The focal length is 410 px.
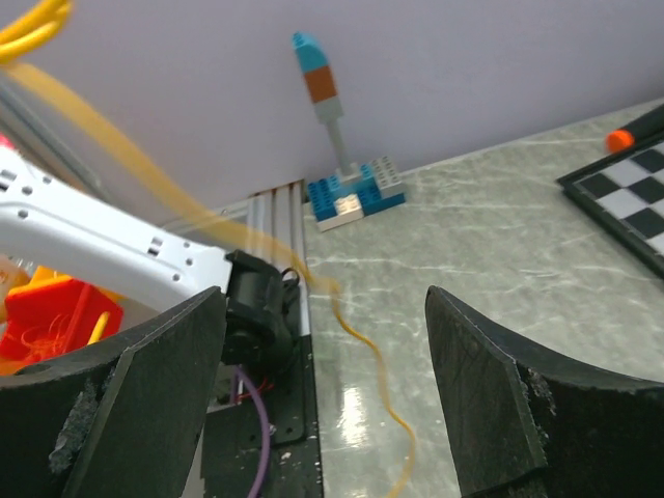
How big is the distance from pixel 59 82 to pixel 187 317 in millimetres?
553

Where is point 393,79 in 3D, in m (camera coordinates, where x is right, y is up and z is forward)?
(0.072, 0.224, 0.544)

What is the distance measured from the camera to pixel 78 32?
0.471 metres

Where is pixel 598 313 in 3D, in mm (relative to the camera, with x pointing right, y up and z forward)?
(260, -67, 407)

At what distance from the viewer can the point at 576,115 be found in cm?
61.5

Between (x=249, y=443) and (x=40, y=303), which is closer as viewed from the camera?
(x=249, y=443)

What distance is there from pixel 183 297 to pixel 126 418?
0.856ft

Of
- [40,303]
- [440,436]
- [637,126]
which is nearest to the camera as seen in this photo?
[440,436]

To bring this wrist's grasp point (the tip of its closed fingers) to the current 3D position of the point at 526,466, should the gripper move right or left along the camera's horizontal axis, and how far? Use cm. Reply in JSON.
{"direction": "right", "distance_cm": 3.7}

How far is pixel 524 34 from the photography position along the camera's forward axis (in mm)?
519

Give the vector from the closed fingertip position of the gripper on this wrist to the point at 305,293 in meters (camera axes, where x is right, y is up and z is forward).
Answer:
(-0.039, -0.041, 0.374)

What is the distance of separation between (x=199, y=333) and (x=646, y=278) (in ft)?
1.518

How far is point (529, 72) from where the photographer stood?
1.826ft

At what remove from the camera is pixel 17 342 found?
0.563 meters

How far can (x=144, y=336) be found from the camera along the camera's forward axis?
0.096 meters

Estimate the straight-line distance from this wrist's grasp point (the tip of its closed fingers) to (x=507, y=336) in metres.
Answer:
0.069

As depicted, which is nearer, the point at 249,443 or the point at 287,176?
the point at 249,443

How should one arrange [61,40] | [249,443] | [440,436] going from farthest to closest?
[61,40] → [249,443] → [440,436]

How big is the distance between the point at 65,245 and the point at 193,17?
32.3 centimetres

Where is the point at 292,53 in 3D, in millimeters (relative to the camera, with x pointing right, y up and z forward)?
(-60, 242, 508)

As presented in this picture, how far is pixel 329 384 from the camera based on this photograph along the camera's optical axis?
43.8 centimetres

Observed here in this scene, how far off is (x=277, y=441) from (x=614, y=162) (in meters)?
0.506

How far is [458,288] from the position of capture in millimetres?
468

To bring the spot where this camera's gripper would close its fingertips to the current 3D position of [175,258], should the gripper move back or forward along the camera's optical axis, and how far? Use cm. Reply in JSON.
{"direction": "forward", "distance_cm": 18.3}

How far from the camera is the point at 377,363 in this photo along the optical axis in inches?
17.26

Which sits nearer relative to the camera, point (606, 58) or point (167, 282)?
point (167, 282)

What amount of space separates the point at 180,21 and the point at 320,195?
10.62 inches
